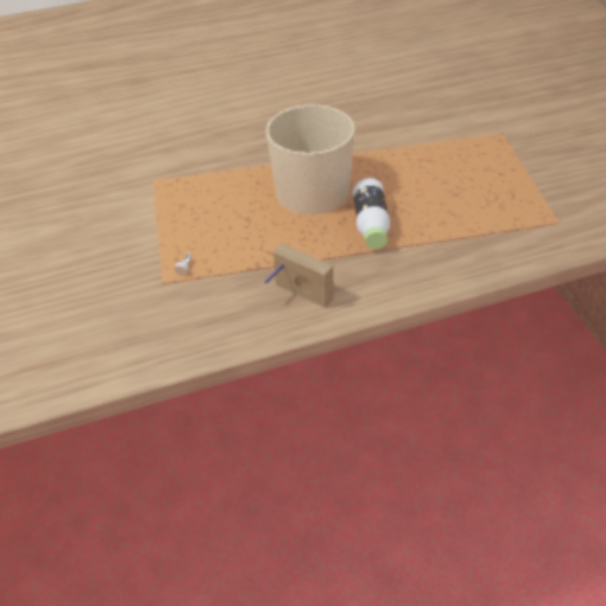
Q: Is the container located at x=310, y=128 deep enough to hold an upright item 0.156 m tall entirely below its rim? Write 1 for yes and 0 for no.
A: 0
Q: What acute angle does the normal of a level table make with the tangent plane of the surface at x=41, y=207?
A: 90°
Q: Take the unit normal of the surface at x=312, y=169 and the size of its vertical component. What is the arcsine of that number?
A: 3°
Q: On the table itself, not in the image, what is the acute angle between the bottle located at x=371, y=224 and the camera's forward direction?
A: 0°
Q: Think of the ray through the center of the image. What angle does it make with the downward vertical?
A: 46°
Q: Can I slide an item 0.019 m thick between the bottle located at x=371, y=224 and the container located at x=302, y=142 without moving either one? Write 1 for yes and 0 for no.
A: 0
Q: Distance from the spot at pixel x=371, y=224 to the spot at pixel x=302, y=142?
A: 0.204 m
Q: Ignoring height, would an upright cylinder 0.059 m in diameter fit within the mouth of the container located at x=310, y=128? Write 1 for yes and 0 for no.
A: 1
